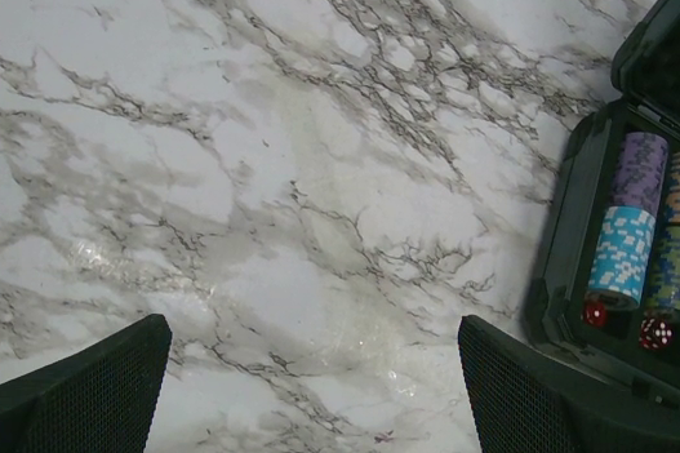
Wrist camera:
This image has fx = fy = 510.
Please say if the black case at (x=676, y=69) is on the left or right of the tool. For alignment with the black case, the direction of travel is right.
